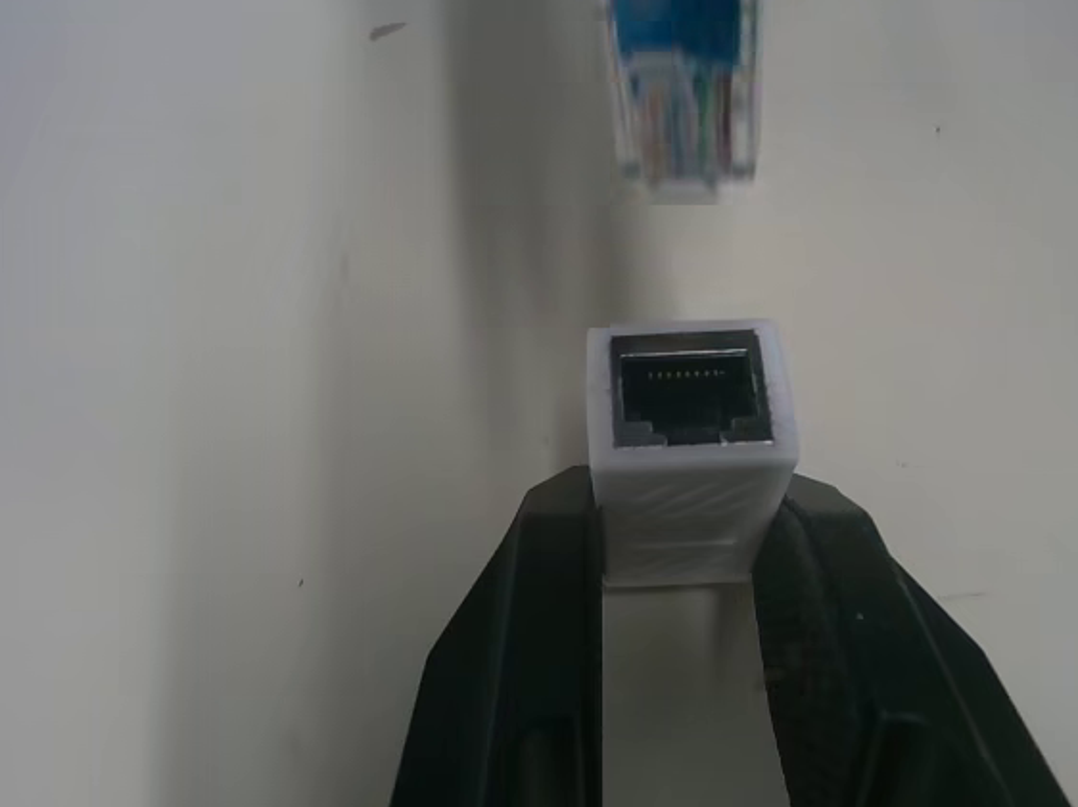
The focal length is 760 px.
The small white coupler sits 78 millimeters from the camera.
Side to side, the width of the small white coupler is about 21 millimeters.
